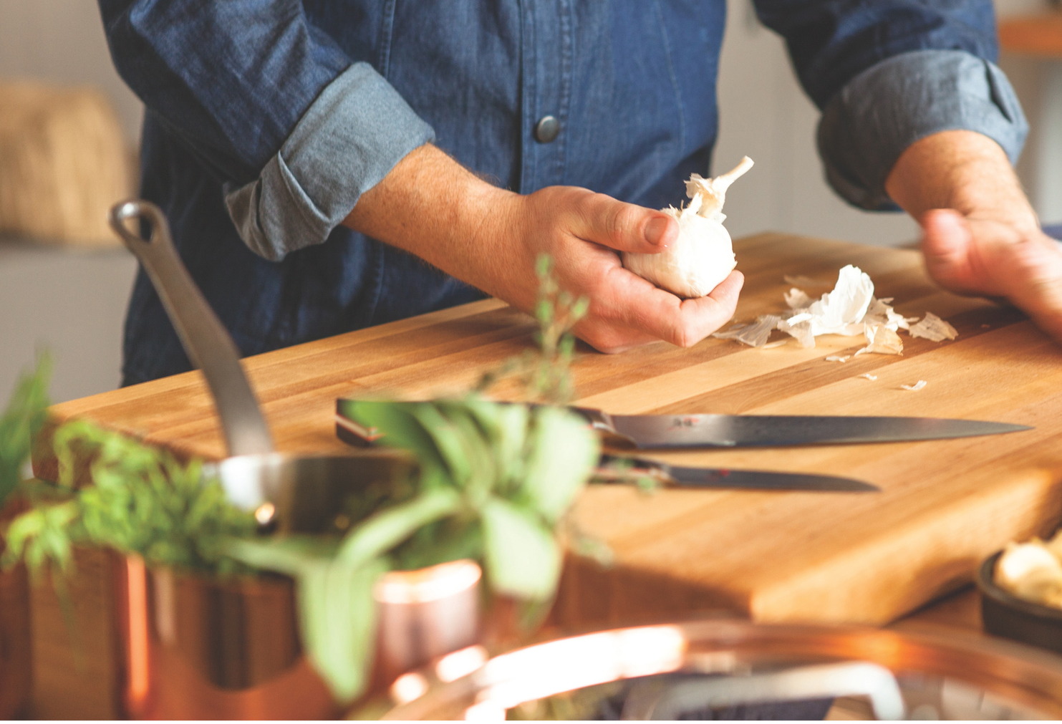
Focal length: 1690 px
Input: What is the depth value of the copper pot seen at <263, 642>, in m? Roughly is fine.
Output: About 0.56 m from the camera.
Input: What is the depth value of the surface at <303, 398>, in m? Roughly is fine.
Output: About 0.92 m from the camera.
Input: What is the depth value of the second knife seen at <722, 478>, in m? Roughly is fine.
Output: About 0.76 m from the camera.
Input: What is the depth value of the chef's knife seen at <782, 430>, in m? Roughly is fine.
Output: About 0.83 m from the camera.
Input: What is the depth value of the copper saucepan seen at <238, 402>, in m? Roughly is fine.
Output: About 0.67 m from the camera.
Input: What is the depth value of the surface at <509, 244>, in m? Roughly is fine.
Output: About 0.99 m from the camera.
